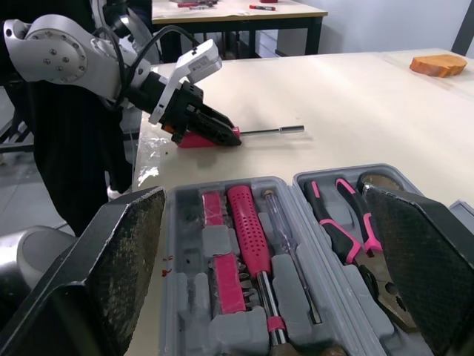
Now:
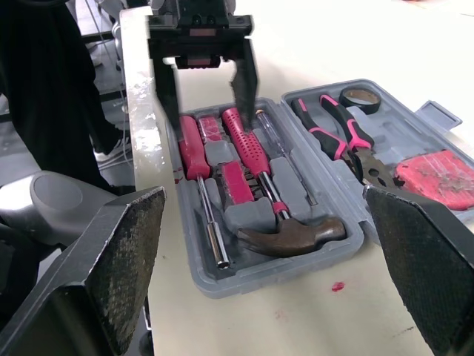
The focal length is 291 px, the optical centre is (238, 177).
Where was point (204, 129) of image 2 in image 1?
[206, 208]
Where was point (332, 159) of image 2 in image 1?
[344, 263]
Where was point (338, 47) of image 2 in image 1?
[359, 121]
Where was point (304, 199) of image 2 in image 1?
[305, 316]
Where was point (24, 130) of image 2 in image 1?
[44, 166]
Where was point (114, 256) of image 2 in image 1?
on the gripper
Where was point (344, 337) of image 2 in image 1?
out of view
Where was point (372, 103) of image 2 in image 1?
hidden
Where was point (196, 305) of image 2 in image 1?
out of view
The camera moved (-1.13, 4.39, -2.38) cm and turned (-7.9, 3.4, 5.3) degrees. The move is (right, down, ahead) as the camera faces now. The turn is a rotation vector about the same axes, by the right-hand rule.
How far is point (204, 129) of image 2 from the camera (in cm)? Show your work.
Same point in image 1: (206, 208)
Lens distortion: small
With the camera's turn undone = (206, 208) rotated by (7.9, -3.4, -5.3) degrees = (190, 172)
Shift in y = 172 − 129 = 43 px
Pixels from centre = 172 − 177 = -5 px
Depth = (focal length × move down − pixels from centre × move ahead) / shift = (291 × 4.39 − (-5) × (-2.38)) / 43 = (1277.49 − 11.9) / 43 = 1265.59 / 43 = 29.4 cm
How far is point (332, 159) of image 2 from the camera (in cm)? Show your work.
Same point in image 1: (344, 263)
Lens distortion: small
With the camera's turn undone = (344, 263) rotated by (7.9, -3.4, -5.3) degrees = (327, 211)
Shift in y = 211 − 159 = 52 px
Pixels from centre = 211 − 177 = 34 px
Depth = (focal length × move down − pixels from centre × move ahead) / shift = (291 × 4.39 − 34 × (-2.38)) / 52 = (1277.49 − (-80.92)) / 52 = 1358.41 / 52 = 26.1 cm
